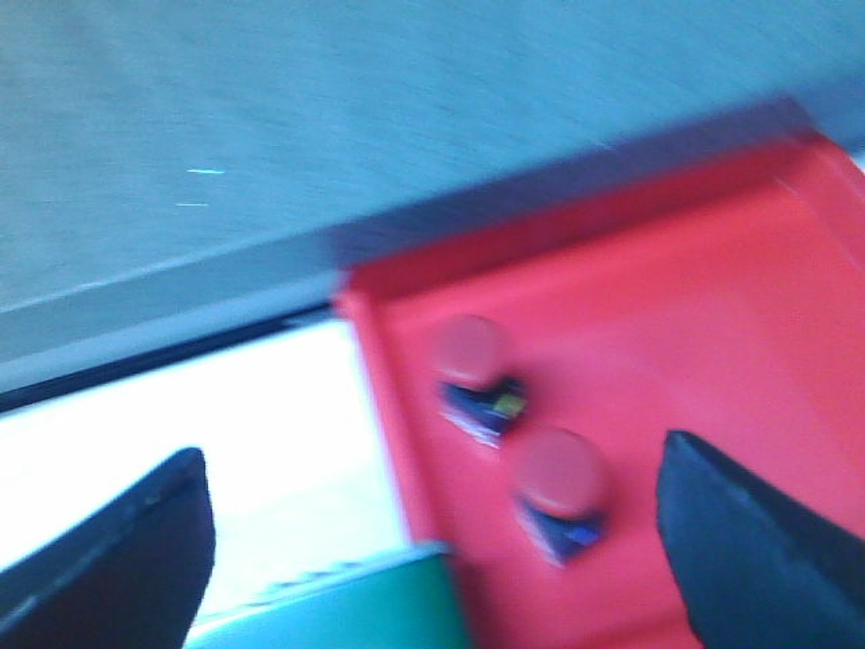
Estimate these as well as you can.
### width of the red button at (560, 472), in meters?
0.039 m

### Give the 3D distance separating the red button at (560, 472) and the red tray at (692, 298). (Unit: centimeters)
18.1 cm

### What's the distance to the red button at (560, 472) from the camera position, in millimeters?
281 mm

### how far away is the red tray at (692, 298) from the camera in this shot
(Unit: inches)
16.1 in

